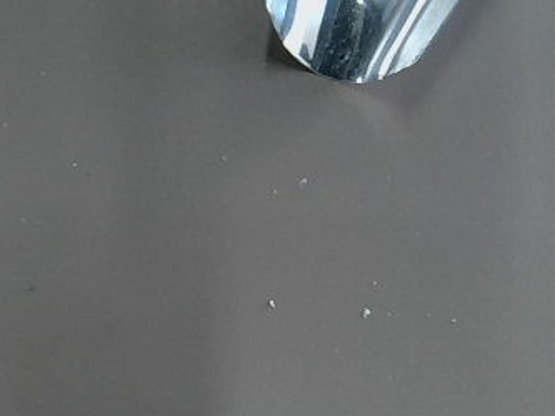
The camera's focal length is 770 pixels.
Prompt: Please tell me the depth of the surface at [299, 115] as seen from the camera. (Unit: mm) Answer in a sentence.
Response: From the lens, the surface at [299, 115] is about 343 millimeters away.

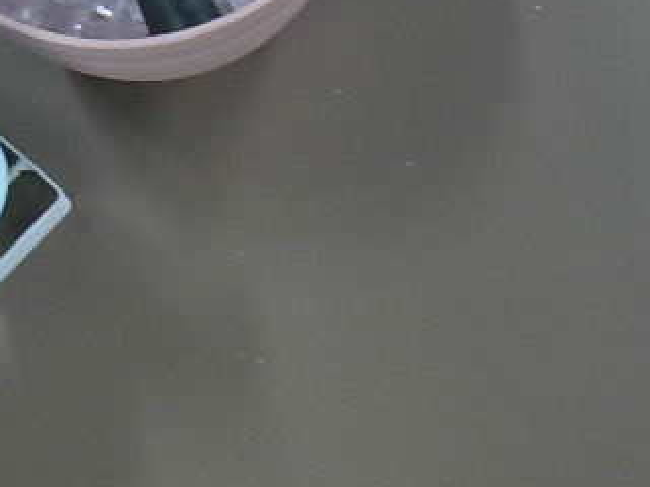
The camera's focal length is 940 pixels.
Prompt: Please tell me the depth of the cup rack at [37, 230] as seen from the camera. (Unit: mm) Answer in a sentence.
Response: From the lens, the cup rack at [37, 230] is about 435 millimeters away.

